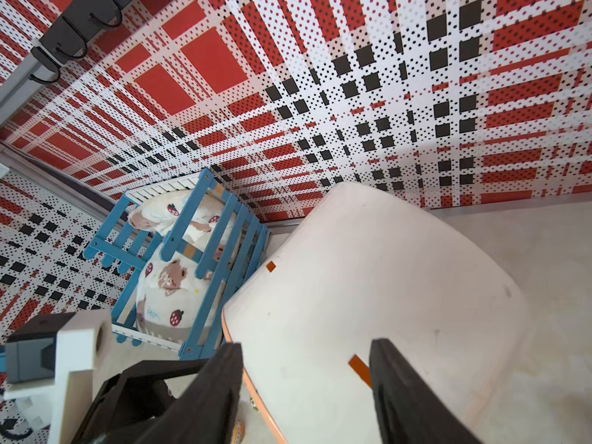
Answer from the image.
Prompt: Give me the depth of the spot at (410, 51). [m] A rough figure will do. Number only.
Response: 0.29

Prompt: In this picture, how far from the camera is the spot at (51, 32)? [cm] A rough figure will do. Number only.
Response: 31

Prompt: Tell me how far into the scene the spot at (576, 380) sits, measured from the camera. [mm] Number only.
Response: 264

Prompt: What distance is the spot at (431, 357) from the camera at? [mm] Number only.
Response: 154

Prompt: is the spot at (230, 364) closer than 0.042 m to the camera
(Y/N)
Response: N

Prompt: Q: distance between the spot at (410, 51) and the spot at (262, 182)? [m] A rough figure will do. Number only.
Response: 0.37

